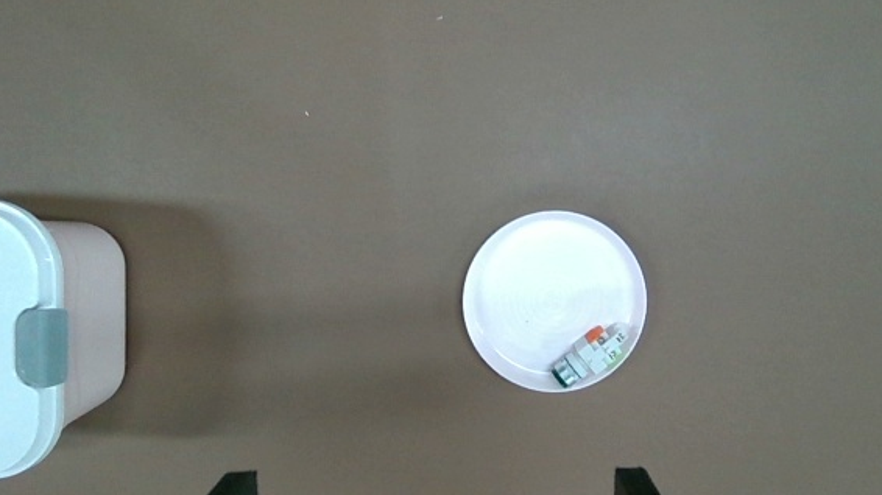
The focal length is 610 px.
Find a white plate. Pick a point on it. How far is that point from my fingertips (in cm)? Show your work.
Where the fingertips would meet: at (437, 480), depth ≈ 16.4 cm
White plate: at (555, 274), depth ≈ 62.1 cm
Ahead = object depth - fingertip depth = 62.1 - 16.4 = 45.7 cm
Right of the fingertips ≈ 9.1 cm
Down from the fingertips ≈ -4.5 cm
Distance = √(ahead² + right² + down²) = √(45.7² + 9.1² + (-4.5)²) = 46.8 cm
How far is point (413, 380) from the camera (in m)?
0.64
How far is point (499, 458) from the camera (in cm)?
64.2
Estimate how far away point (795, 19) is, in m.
0.59
